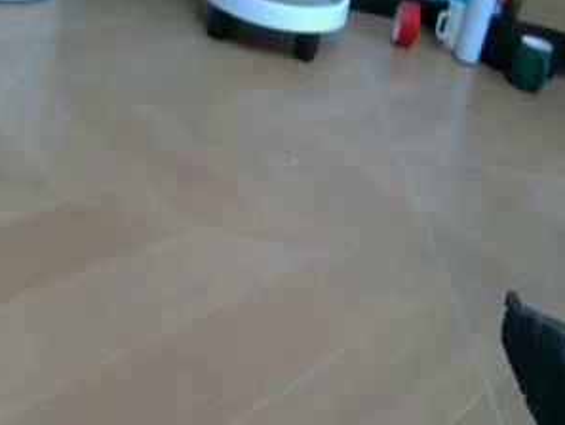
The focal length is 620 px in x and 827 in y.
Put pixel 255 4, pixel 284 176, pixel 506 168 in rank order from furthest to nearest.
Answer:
1. pixel 255 4
2. pixel 506 168
3. pixel 284 176

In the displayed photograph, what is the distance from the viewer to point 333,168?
1229 millimetres

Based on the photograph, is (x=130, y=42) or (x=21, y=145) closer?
(x=21, y=145)

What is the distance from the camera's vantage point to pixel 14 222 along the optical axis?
2.836 feet

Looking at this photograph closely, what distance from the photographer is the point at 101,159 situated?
105.8cm

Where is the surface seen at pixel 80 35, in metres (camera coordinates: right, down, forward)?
(-0.488, -0.322, 1.470)

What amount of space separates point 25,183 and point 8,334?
30.0 cm

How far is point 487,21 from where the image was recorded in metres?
1.887

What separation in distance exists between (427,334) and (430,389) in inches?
3.80

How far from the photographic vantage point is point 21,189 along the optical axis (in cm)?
93.2

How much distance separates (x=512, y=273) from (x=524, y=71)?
839 mm

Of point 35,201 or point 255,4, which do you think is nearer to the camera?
point 35,201

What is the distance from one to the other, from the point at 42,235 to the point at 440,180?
0.784 m

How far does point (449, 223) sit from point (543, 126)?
0.607m

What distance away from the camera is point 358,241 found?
1053 millimetres

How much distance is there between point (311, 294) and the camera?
907 mm

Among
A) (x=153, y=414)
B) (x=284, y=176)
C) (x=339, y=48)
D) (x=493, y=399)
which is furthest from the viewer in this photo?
(x=339, y=48)

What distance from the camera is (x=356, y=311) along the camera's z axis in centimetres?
90.7

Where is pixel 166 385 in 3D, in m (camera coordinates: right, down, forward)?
(-0.137, 0.152, 0.705)

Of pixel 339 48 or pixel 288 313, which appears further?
pixel 339 48

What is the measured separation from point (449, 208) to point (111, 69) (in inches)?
29.13

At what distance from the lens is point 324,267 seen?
966 millimetres

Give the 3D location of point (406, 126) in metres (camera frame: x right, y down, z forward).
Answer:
(0.264, -0.138, 1.459)
